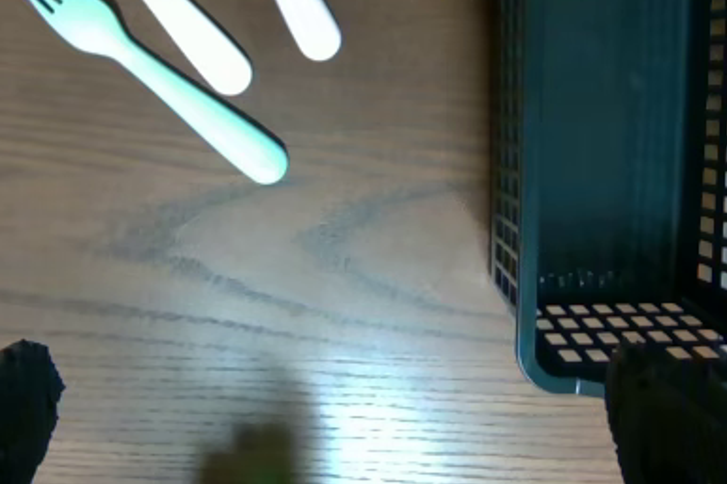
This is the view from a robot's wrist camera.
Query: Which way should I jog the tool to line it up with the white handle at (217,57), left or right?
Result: left
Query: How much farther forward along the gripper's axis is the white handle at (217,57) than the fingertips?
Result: 22.9 centimeters
